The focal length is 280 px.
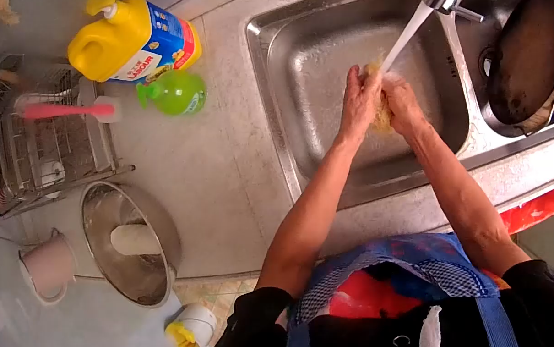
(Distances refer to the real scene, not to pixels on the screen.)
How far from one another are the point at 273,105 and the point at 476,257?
1.450 feet

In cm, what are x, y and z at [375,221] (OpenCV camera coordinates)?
(17.7, 9.2, 49.4)

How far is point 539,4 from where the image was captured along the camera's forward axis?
1.008 feet

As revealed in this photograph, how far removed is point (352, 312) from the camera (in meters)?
0.243

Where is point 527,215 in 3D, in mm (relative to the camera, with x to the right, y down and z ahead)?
(642, 143, 522)

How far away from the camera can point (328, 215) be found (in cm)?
39.7

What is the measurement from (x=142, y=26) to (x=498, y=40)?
78.1 cm

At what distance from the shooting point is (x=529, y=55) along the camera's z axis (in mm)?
350

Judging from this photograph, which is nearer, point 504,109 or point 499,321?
point 499,321

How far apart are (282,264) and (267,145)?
0.234 m

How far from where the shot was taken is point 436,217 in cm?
46.0

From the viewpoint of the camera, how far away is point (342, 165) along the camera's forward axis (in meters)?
0.390

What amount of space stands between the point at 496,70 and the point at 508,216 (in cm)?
39.8

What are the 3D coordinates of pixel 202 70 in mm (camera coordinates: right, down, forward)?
(-158, -198, 530)

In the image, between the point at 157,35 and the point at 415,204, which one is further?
the point at 415,204

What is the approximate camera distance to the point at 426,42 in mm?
507

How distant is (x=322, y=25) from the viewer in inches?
24.20

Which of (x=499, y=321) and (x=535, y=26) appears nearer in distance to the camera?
(x=499, y=321)

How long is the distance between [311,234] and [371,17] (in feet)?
1.842

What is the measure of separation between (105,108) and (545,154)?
0.921m

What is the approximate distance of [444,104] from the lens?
52.8 centimetres
